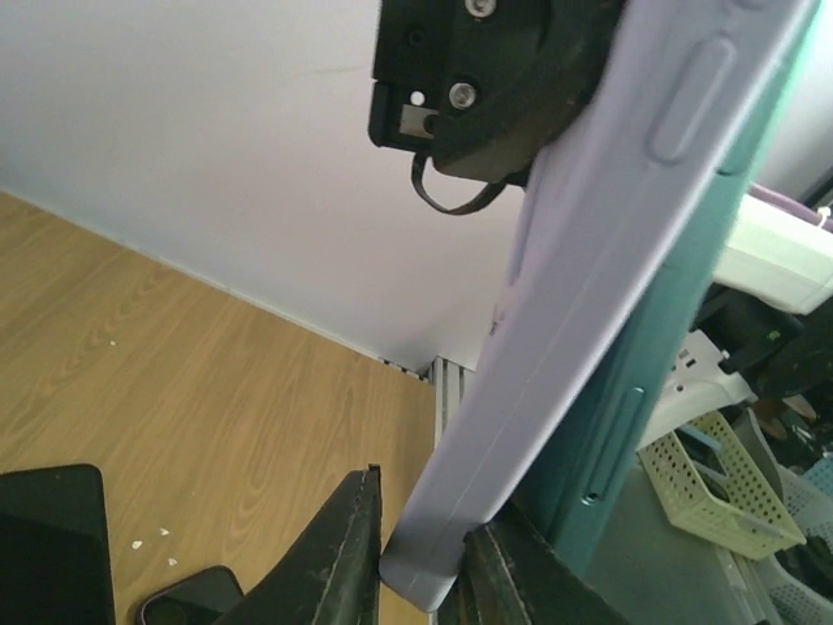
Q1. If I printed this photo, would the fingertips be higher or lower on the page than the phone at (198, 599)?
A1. higher

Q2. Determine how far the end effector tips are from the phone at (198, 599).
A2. 38.9 centimetres

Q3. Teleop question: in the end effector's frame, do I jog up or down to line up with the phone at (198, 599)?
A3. down

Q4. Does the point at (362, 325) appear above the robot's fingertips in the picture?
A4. yes

